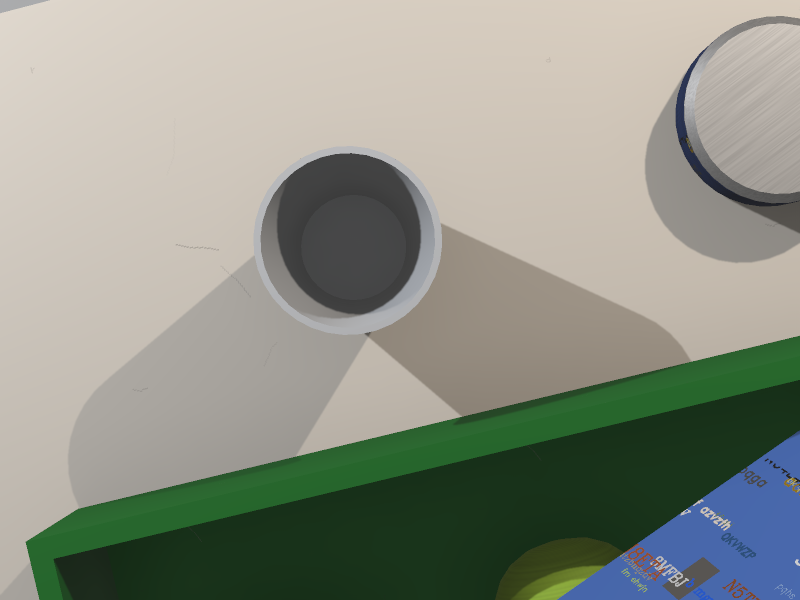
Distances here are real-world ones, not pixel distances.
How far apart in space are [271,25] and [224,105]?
4.4 cm

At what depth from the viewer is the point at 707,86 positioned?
0.825m

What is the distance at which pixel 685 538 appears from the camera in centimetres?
73.6

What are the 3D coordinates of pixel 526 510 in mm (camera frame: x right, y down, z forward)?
(59, 99, 857)

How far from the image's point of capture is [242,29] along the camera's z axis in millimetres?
861

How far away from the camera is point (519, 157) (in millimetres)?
860

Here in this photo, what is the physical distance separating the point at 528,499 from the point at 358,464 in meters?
0.142

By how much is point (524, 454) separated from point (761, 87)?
201 millimetres

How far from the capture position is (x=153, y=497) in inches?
32.13

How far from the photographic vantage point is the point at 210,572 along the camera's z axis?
0.857 m

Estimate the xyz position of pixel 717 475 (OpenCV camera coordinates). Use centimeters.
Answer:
(14.9, 8.2, 85.7)

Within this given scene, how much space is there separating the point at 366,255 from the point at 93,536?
197 mm

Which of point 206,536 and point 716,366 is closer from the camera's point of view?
point 716,366

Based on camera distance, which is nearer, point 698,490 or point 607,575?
point 607,575

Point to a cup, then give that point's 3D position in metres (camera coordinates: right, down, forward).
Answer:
[347,240], at (-0.025, -0.028, 0.856)

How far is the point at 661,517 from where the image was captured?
0.857 metres

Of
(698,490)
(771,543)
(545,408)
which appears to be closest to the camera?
(771,543)

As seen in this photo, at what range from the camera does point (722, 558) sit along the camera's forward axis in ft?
2.350
